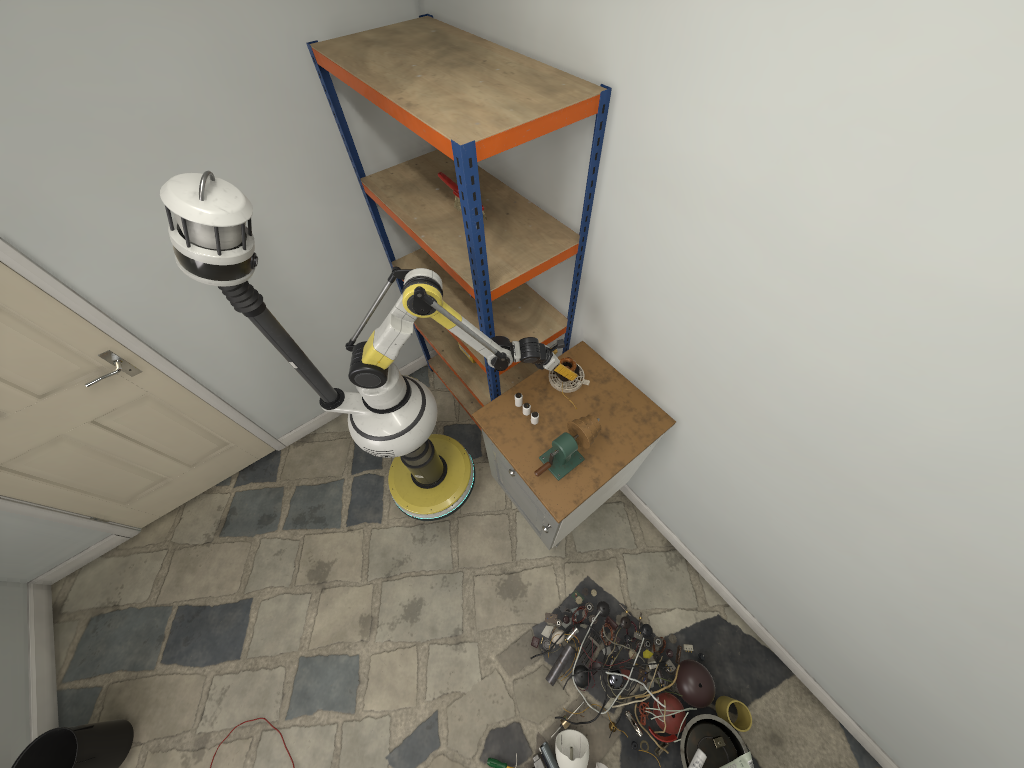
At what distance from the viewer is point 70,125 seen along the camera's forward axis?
102.7cm

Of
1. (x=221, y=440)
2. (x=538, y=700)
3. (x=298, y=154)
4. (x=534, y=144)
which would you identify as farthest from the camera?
(x=221, y=440)

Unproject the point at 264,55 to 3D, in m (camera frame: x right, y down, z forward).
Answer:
(-0.792, -1.051, 1.168)

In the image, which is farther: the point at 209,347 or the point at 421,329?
the point at 421,329

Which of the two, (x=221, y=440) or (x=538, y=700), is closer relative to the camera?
(x=538, y=700)

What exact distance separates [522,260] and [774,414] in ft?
2.898

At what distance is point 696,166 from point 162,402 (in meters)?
2.310

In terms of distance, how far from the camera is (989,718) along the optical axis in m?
0.998

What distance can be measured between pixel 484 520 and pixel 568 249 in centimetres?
153.7

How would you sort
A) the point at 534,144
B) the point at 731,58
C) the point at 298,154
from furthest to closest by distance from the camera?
the point at 298,154 → the point at 534,144 → the point at 731,58

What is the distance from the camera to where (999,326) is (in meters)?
0.596

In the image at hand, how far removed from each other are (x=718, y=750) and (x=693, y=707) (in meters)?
0.153

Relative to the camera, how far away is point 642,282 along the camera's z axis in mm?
1168

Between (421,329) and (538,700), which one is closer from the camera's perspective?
(538,700)

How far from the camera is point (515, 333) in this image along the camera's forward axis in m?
1.595

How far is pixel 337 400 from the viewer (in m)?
1.323

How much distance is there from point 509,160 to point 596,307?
0.644 metres

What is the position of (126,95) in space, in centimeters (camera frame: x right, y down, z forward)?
(-111.2, -83.2, 105.2)

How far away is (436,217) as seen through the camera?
4.453 ft

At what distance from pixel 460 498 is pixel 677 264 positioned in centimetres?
150.6

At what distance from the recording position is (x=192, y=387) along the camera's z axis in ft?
5.664

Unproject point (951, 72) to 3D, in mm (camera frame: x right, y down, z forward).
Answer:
(609, -431, 505)

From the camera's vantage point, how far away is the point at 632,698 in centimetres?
164.6
